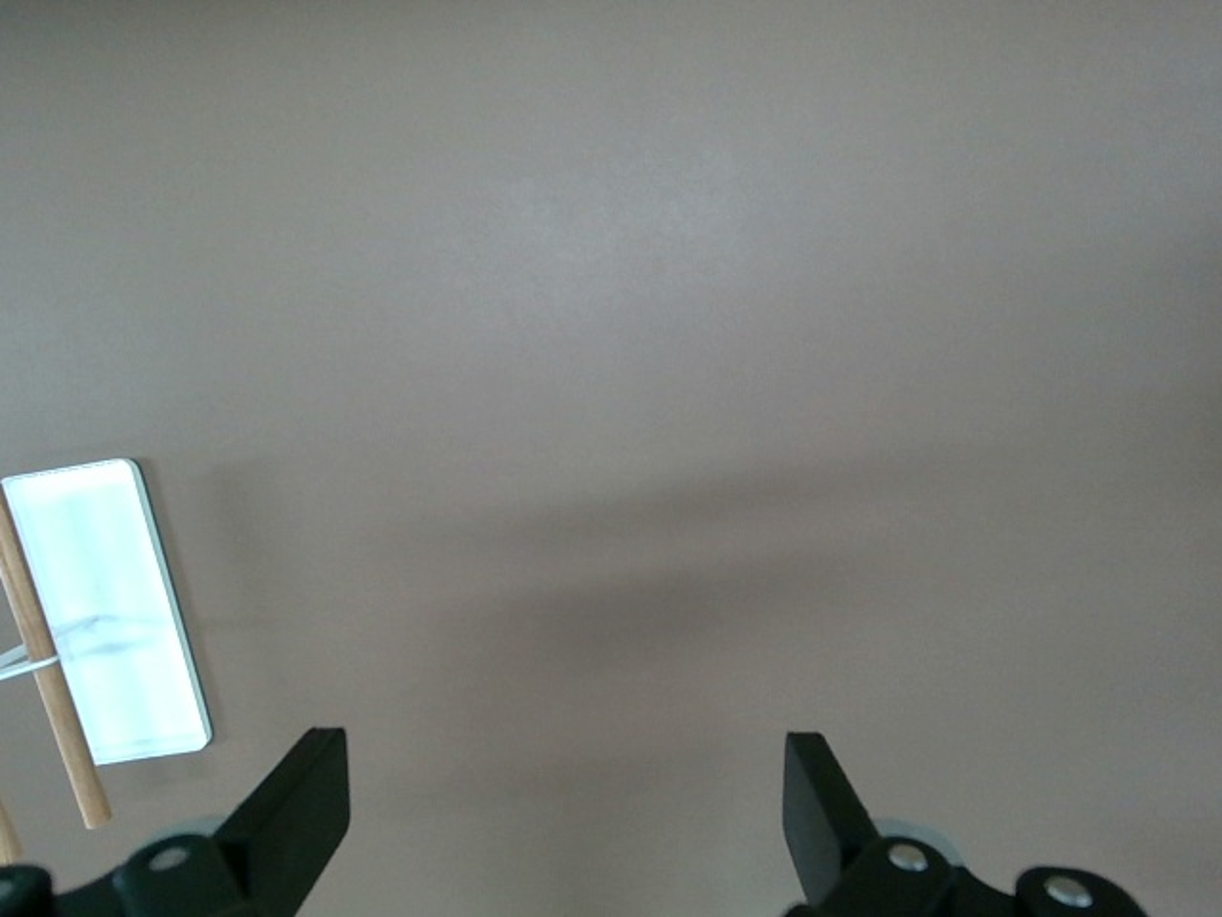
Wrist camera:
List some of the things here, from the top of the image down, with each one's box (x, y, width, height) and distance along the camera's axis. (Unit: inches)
1. white rectangular smartphone: [2, 458, 210, 306], 22.7 in
2. wooden stick: [0, 487, 111, 342], 19.6 in

